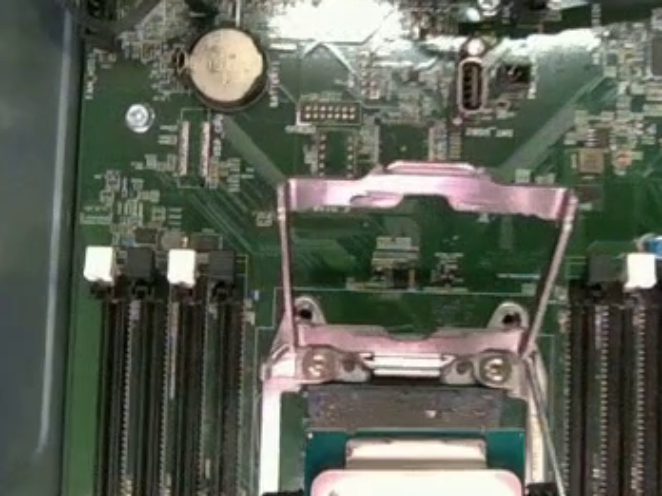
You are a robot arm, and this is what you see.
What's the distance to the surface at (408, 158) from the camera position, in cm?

20.5 cm

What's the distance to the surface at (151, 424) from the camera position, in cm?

20.1 cm

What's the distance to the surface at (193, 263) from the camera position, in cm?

18.8 cm

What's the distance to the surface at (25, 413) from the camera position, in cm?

18.8 cm

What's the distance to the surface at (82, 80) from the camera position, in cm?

20.9 cm

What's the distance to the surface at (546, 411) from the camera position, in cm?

20.1 cm

